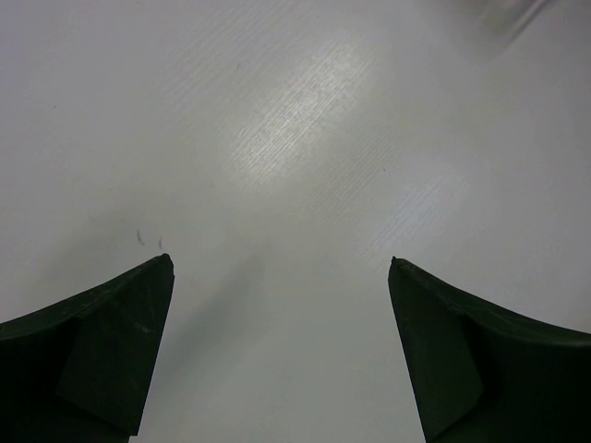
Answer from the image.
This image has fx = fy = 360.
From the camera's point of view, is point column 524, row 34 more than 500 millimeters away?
No
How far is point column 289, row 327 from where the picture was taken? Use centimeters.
33.1
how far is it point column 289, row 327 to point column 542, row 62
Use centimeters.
37.6
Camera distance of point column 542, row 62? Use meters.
0.376
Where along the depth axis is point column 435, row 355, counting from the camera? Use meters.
0.101
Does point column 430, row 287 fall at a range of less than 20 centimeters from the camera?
Yes
